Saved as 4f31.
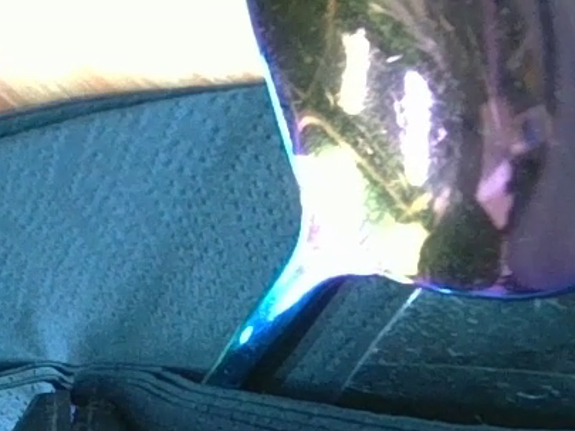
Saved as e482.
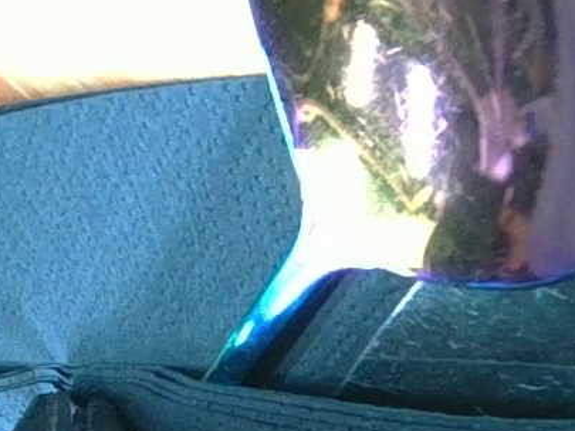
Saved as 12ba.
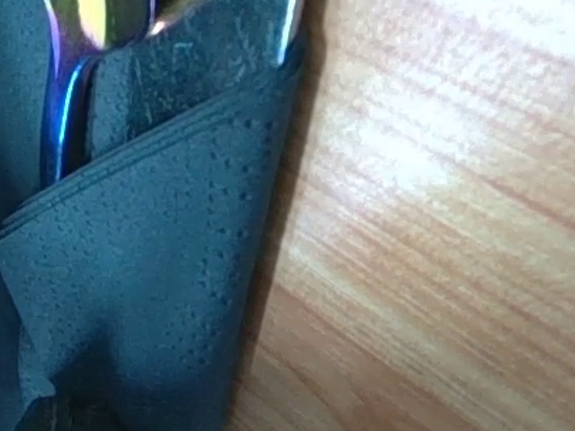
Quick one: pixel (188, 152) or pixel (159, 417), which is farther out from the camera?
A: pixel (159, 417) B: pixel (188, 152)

A

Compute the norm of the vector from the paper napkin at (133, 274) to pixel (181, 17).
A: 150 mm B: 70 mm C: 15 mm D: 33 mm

D

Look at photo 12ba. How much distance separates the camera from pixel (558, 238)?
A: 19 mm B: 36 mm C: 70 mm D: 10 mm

C

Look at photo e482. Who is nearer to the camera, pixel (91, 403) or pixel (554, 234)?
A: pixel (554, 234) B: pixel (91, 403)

A

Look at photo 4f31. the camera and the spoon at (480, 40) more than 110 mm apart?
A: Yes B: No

B

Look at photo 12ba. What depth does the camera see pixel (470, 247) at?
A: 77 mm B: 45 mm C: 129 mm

A

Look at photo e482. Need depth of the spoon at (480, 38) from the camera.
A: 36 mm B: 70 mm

B

